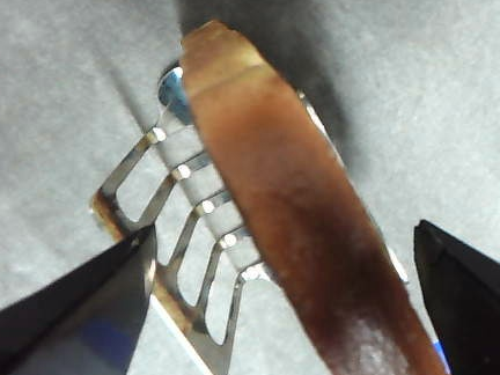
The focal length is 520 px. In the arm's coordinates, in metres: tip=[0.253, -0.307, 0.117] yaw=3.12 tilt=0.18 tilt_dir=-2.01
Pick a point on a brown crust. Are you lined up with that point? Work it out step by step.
Brown crust: at (289, 239)
Going straight down, the gripper lands at: (290, 260)
Gap right in the image ~ -0.001 m
Gap up in the image ~ 0.011 m
Image right, in the arm's axes = (cos(yaw), sin(yaw)) = (cos(3.12), sin(3.12)) = (-1.000, 0.022)
Image up, in the arm's axes = (-sin(yaw), cos(yaw)) = (-0.022, -1.000)
Move = gap right * image right + gap up * image up = -0.001 * (-1.000, 0.022) + 0.011 * (-0.022, -1.000) = (0.001, -0.011) m
New position = tip + move = (0.253, -0.307) + (0.001, -0.011) = (0.254, -0.318) m
Length of the move = sqrt(0.001**2 + (-0.011)**2) = 0.011 m
Lined up (within 0.02 m)? 0.011 < 0.02, so yes
